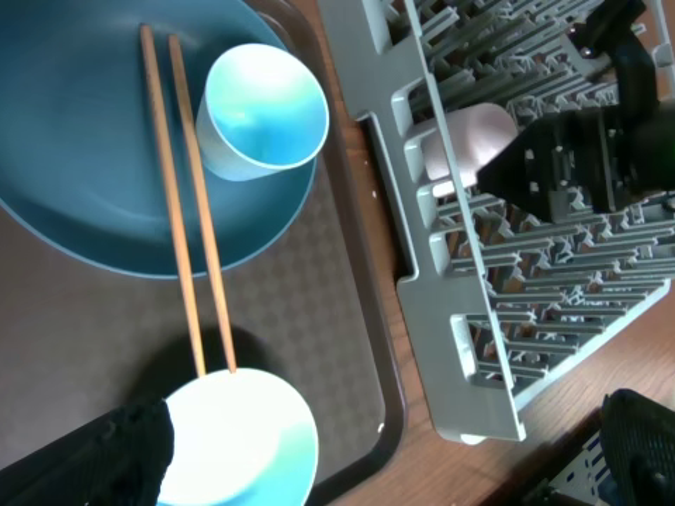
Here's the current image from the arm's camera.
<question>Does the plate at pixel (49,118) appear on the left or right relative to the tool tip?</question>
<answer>Left</answer>
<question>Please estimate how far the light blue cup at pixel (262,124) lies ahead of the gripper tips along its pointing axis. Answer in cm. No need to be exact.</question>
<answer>27 cm</answer>
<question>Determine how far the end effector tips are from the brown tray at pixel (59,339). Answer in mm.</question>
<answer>263 mm</answer>
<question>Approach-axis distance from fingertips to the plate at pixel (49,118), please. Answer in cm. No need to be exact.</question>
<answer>21 cm</answer>
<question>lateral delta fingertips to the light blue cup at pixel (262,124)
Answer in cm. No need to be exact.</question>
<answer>9 cm to the left</answer>
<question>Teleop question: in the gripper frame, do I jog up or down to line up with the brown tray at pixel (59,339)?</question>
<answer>Down</answer>
